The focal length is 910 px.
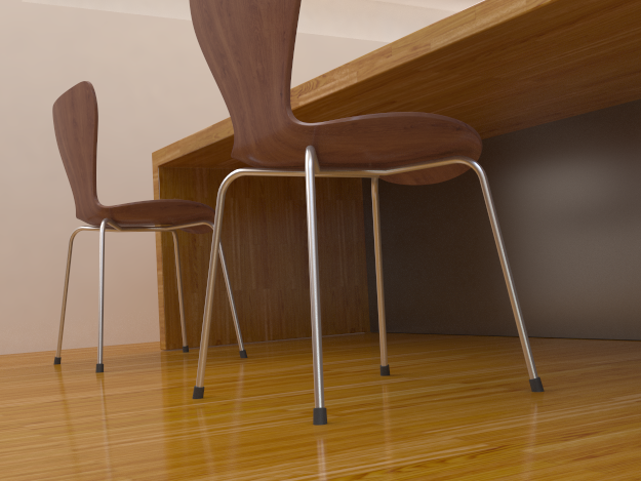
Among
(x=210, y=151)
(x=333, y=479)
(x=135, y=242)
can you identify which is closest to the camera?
(x=333, y=479)

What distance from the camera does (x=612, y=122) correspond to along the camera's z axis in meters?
2.14

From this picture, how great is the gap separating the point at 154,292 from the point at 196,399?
1.93 meters

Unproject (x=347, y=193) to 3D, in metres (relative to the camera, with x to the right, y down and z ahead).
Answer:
(0.09, -0.16, 3.11)

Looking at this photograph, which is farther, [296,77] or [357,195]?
[296,77]

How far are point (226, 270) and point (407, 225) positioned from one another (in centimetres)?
79

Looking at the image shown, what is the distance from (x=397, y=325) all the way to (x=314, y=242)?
183 cm

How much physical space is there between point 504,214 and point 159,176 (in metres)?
1.05

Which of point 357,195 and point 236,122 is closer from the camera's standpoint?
point 236,122

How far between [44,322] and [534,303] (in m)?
1.70

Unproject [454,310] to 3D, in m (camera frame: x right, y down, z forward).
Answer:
(0.40, 0.21, 2.69)

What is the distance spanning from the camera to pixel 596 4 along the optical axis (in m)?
1.31

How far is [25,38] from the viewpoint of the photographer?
10.5ft

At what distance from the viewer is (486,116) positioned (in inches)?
86.4

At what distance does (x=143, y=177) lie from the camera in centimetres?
337

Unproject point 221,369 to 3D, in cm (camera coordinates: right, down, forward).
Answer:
(-22, 28, 199)

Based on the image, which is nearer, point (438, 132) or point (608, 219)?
point (438, 132)

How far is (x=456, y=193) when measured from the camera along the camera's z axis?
2.67 meters

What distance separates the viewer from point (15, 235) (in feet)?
10.3

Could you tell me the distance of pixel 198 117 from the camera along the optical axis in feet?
11.5

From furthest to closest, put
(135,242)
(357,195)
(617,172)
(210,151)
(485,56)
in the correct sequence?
(135,242)
(357,195)
(210,151)
(617,172)
(485,56)

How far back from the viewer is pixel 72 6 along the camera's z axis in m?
3.51

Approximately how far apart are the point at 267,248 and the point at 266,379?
49.6 inches
